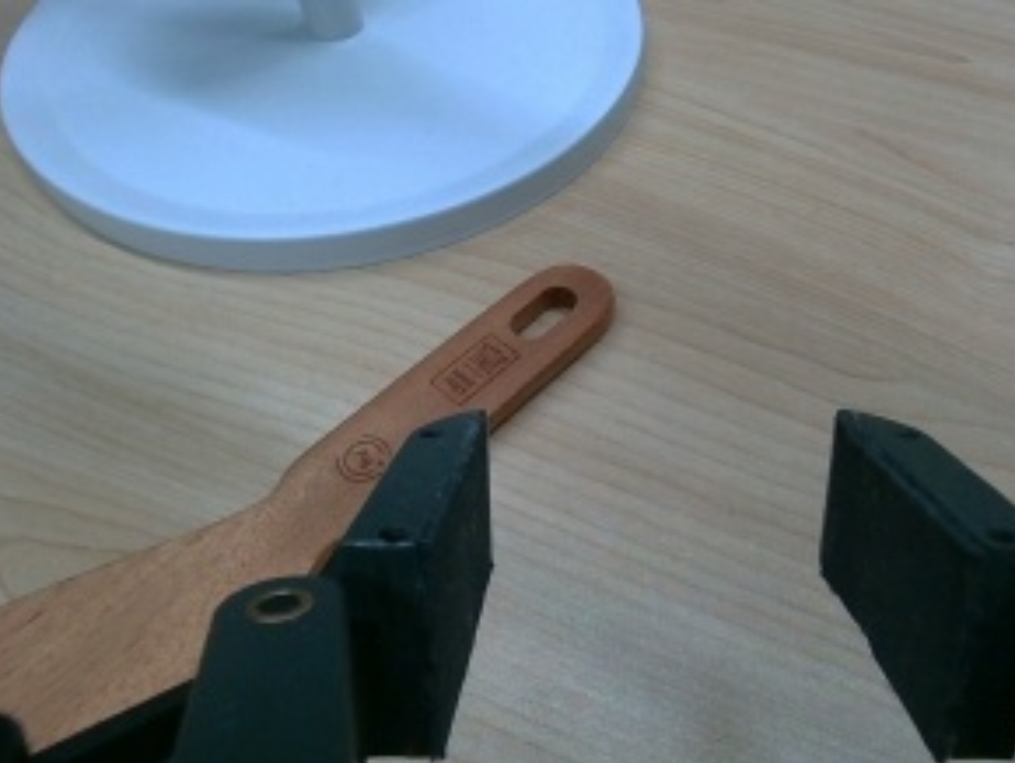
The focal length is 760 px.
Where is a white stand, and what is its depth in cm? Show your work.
Location: (267, 134)
Opposite edges: (12, 134), (614, 134)
Apparent size = 614 - 12 = 602 px
True size ~ 17.9 cm
Depth = focal length * true size / apparent size = 760 * 17.9 / 602 = 22.6 cm
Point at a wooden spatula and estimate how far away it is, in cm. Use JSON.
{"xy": [57, 659], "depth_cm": 14.3}
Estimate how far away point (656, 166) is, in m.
0.234
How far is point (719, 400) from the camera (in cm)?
18.6
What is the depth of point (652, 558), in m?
0.163
